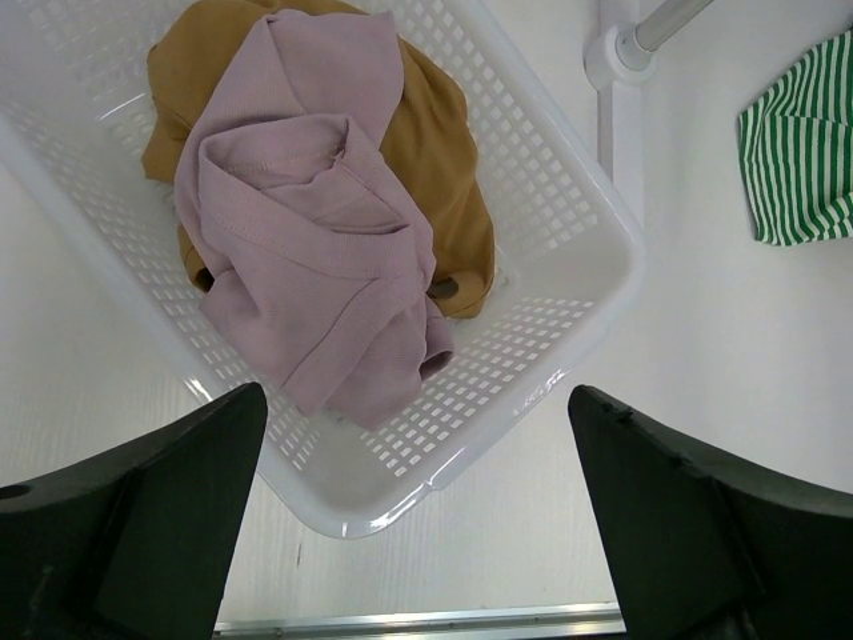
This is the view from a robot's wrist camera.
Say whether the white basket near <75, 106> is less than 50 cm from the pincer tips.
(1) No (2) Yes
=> 2
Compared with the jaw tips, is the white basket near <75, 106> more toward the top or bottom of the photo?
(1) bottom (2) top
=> 2
